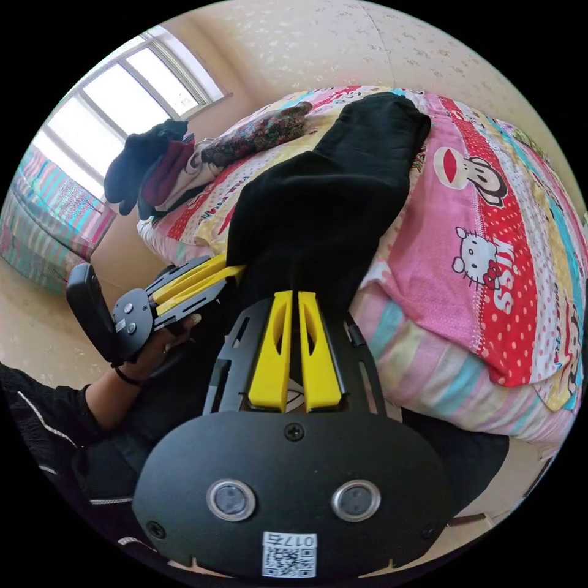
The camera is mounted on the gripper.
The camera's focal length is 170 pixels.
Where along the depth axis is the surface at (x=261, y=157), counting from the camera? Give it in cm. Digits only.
36.5
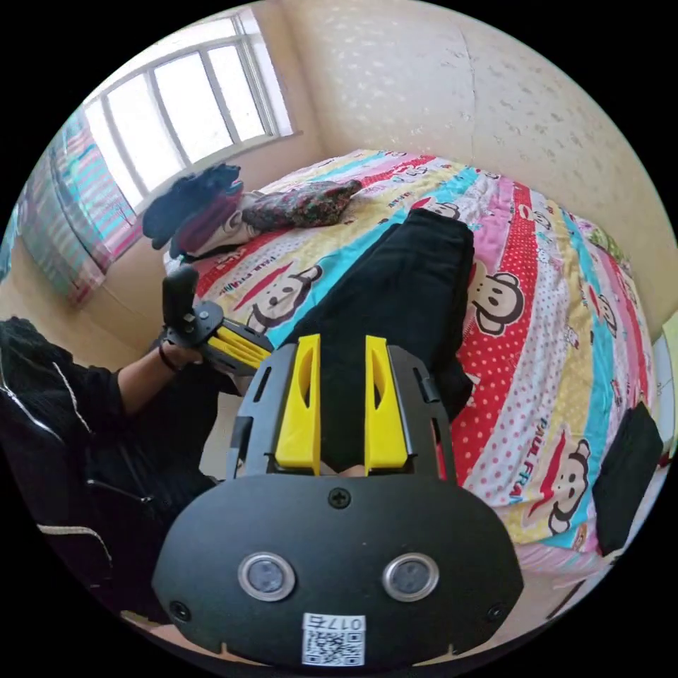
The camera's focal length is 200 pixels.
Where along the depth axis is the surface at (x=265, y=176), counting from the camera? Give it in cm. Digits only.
111.4
